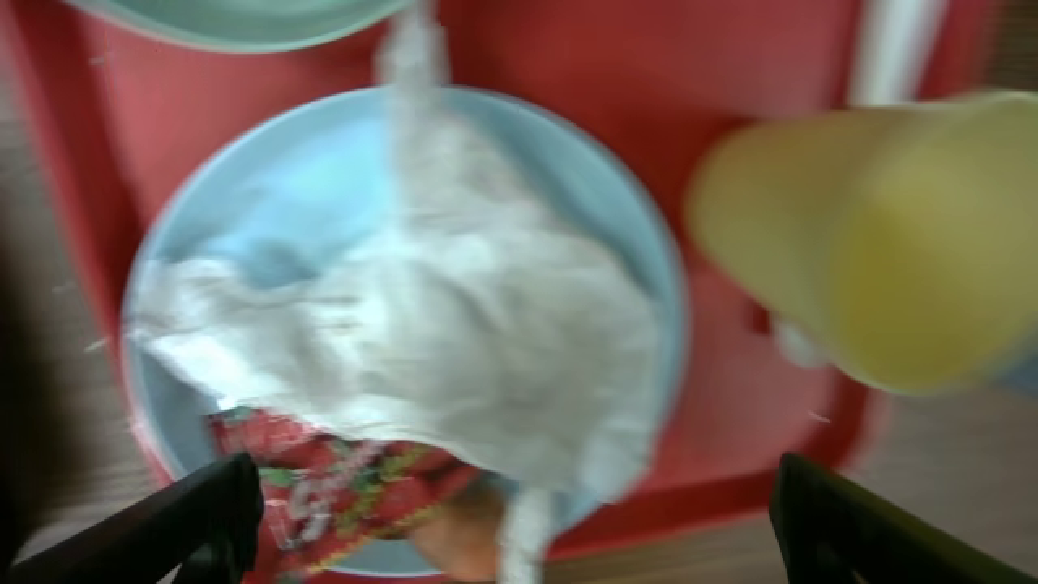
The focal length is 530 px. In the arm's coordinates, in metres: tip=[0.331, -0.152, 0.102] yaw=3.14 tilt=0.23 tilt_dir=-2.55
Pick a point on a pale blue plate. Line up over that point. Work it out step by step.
Pale blue plate: pixel (283, 201)
Going straight down, the gripper lands at: (469, 322)
Gap right in the picture ~ -0.055 m
Gap up in the picture ~ 0.037 m
Picture right, in the arm's axes = (cos(yaw), sin(yaw)) = (cos(3.14), sin(3.14)) = (-1.000, 0.002)
Picture up, in the arm's axes = (-sin(yaw), cos(yaw)) = (-0.002, -1.000)
Move = gap right * picture right + gap up * picture up = -0.055 * (-1.000, 0.002) + 0.037 * (-0.002, -1.000) = (0.055, -0.037) m
Goal = tip + move = (0.331, -0.152) + (0.055, -0.037) = (0.386, -0.189) m
Distance to move = sqrt(0.055**2 + (-0.037)**2) = 0.066 m
Lined up before the move (within 0.02 m)? 0.066 >= 0.02, so no
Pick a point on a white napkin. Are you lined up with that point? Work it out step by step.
White napkin: pixel (466, 341)
Going straight down, the gripper lands at: (469, 322)
Gap right in the picture ~ -0.001 m
Gap up in the picture ~ -0.005 m
Picture right, in the arm's axes = (cos(yaw), sin(yaw)) = (cos(3.14), sin(3.14)) = (-1.000, 0.002)
Picture up, in the arm's axes = (-sin(yaw), cos(yaw)) = (-0.002, -1.000)
Move = gap right * picture right + gap up * picture up = -0.001 * (-1.000, 0.002) + (-0.005) * (-0.002, -1.000) = (0.001, 0.005) m
Goal = tip + move = (0.331, -0.152) + (0.001, 0.005) = (0.332, -0.147) m
Distance to move = sqrt(0.001**2 + 0.005**2) = 0.005 m
Lined up (within 0.02 m)? 0.005 < 0.02, so yes
